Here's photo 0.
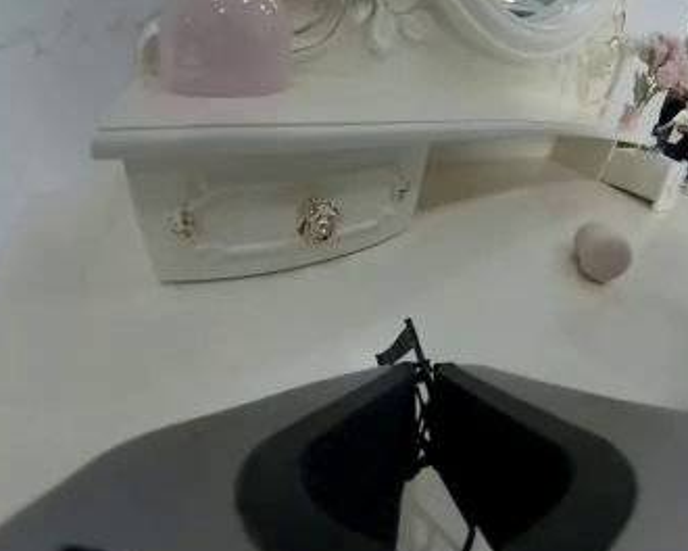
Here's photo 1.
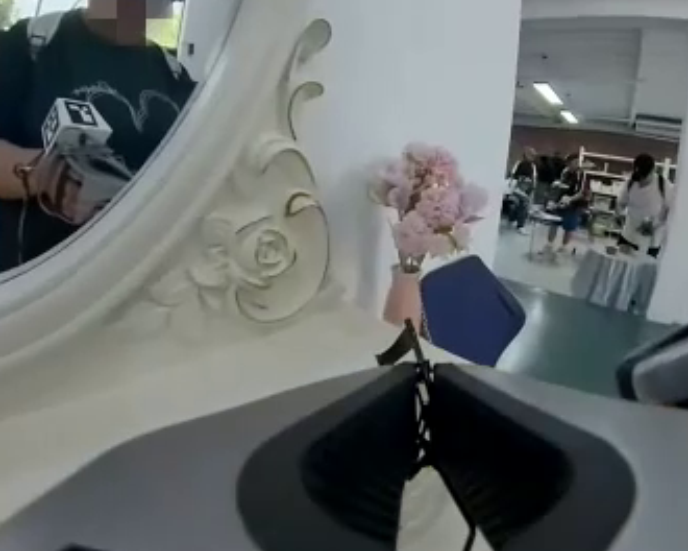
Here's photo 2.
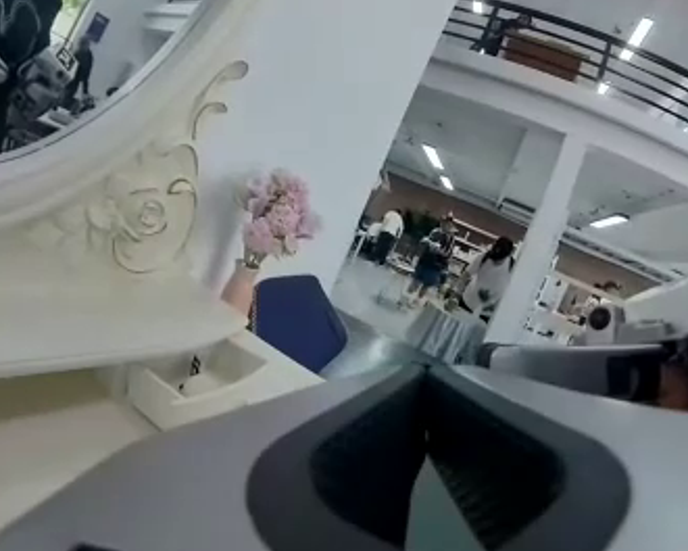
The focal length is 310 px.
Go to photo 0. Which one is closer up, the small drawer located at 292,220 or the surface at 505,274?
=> the small drawer located at 292,220
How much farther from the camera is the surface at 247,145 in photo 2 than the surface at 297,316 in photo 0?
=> 31.4cm
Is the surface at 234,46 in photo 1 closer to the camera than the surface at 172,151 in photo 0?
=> no
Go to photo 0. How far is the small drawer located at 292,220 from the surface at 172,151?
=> around 6.8cm
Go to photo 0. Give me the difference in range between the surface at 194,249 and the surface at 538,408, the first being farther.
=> around 9.5cm
